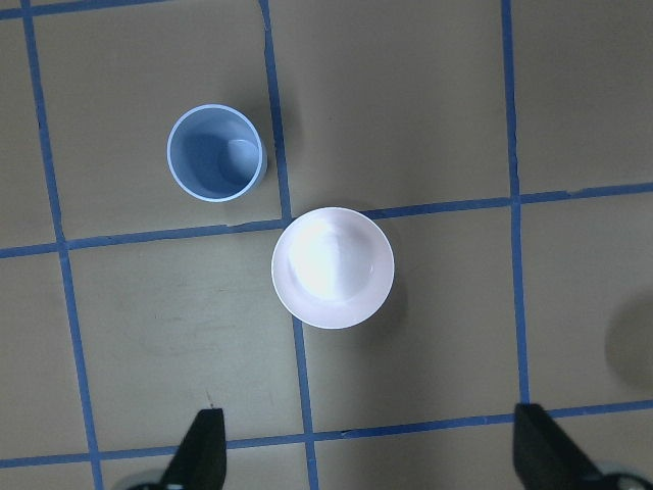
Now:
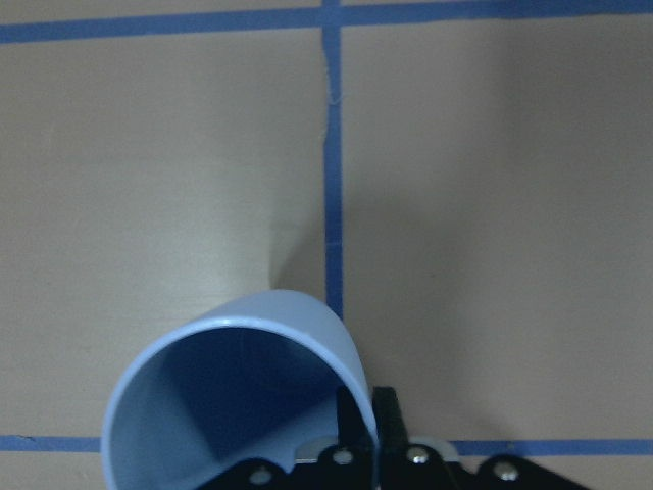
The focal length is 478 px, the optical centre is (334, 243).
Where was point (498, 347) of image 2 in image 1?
[354, 143]
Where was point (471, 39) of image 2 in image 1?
out of view
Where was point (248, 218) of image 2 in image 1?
[210, 81]
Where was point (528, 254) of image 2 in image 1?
[362, 88]
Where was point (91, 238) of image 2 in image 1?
[122, 101]
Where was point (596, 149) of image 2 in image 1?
[388, 27]
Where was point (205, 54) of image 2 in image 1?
out of view
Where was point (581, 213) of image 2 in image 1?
[386, 63]
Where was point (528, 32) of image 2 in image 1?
out of view
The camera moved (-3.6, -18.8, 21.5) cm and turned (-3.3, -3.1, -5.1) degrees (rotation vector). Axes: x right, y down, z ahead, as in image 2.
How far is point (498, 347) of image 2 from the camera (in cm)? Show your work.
Same point in image 1: (354, 143)
Lens distortion: small
With the camera's turn undone = (354, 143) rotated by (3.3, 3.1, 5.1) degrees = (391, 117)
Parallax in y = 117 - 347 = -230 px
Pixels from centre = 117 - 243 = -126 px
Depth = (focal length * move down - pixels from centre * move ahead) / parallax = (478 * (-18.8) - (-126) * 21.5) / (-230) = (-8986.4 - (-2709)) / (-230) = -6277.4 / (-230) = 27.3 cm
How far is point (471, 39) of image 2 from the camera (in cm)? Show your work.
Same point in image 1: out of view, so can't triangulate
Estimated depth ≈ 24.0 cm
